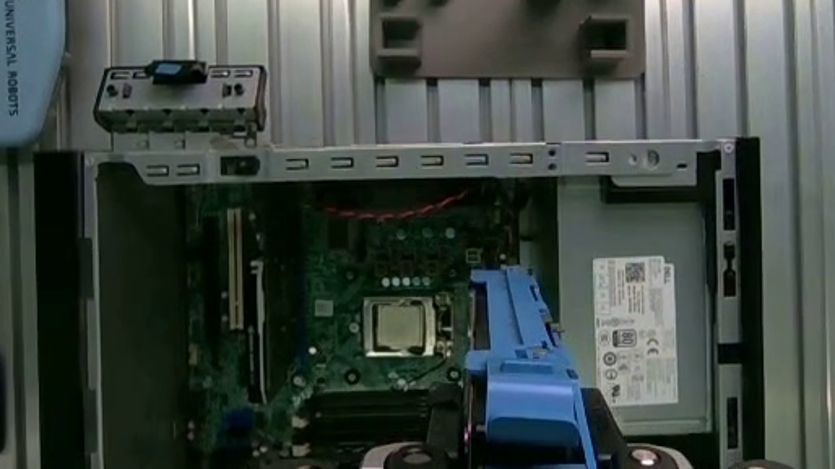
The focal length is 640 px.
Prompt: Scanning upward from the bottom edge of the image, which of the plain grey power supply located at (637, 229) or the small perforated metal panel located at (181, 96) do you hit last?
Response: the small perforated metal panel

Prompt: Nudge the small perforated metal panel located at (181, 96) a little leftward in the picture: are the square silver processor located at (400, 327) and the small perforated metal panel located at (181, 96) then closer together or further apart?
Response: further apart

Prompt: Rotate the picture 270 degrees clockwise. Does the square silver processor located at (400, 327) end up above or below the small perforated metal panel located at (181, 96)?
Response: above

